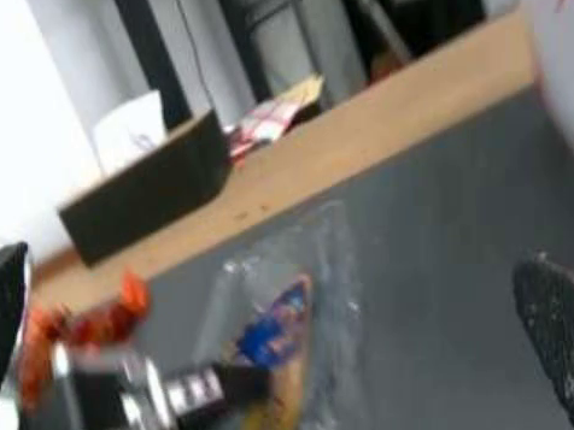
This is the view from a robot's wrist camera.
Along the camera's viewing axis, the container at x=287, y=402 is 34.5 cm out.
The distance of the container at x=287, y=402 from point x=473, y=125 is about 28.8 cm.
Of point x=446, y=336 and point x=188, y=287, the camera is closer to point x=446, y=336.
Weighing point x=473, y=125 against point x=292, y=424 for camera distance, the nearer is point x=292, y=424.
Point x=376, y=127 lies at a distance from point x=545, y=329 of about 56.8 cm.
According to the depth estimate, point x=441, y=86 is 67.3 cm from the camera.
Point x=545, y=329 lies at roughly 11.6 cm from the camera.
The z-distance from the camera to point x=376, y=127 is 67.5 cm.
